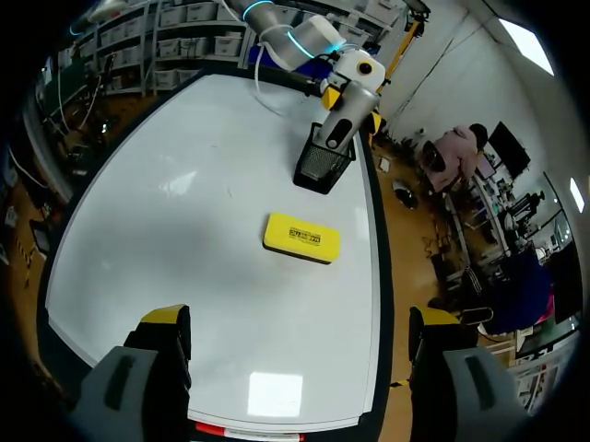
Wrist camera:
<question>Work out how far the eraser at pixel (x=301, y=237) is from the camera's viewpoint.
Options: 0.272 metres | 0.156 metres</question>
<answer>0.272 metres</answer>
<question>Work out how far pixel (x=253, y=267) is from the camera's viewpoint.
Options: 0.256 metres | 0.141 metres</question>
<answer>0.256 metres</answer>
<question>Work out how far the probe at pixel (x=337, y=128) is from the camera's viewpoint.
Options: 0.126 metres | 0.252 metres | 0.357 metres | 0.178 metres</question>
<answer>0.252 metres</answer>
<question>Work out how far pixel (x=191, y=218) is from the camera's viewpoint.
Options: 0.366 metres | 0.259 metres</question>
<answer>0.259 metres</answer>
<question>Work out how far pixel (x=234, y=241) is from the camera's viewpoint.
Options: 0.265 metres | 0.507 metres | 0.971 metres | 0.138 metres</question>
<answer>0.265 metres</answer>
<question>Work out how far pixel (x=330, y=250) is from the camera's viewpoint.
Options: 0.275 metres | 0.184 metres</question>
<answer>0.275 metres</answer>
